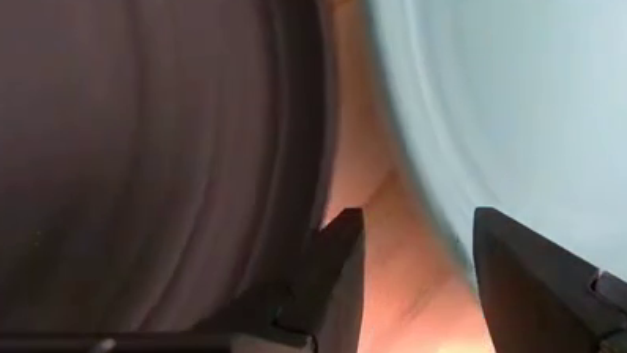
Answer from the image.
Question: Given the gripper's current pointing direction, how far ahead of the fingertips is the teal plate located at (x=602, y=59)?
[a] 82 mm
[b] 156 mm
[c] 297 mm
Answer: a

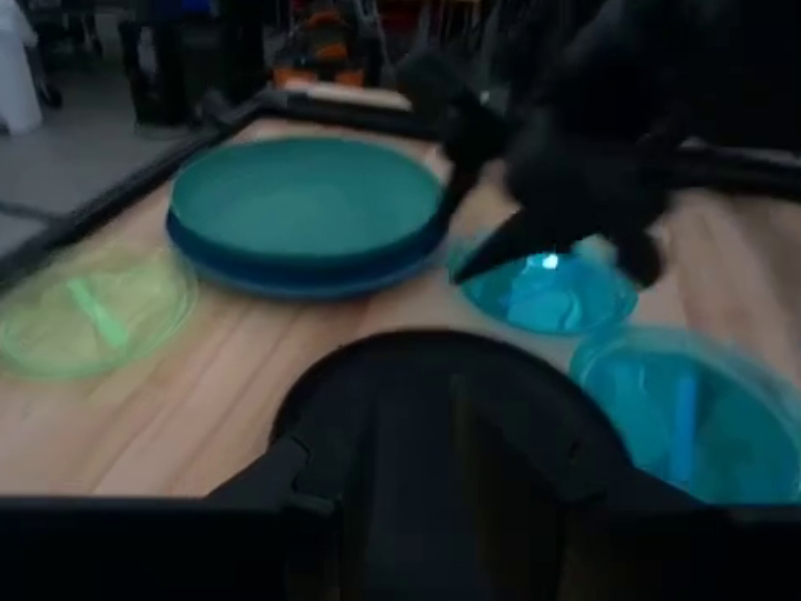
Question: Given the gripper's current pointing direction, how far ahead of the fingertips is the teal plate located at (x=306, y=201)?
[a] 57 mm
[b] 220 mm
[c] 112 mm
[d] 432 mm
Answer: d

